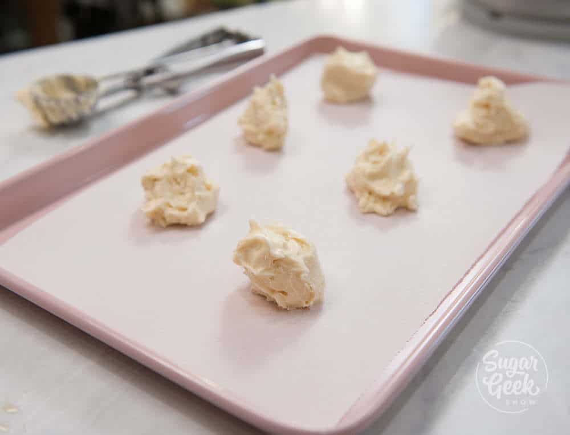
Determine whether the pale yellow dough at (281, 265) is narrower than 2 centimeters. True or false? false
